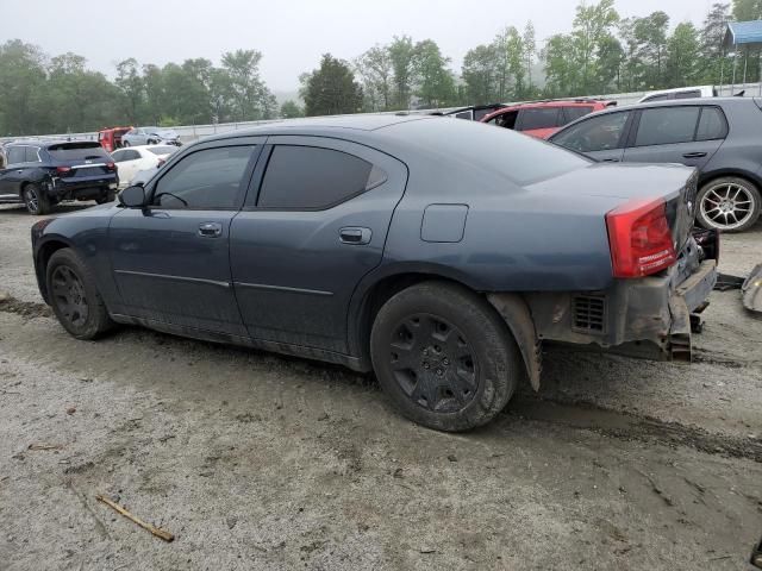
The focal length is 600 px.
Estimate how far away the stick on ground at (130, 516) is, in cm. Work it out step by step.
Opposite edges: (96, 497), (173, 540)
Real size ≈ 37.4 cm
Size in pixels = √((173 - 96)² + (540 - 497)²) = 88 px
Distance from the camera = focal length · real size / size in pixels = 600 · 37.4 / 88 = 255.0 cm
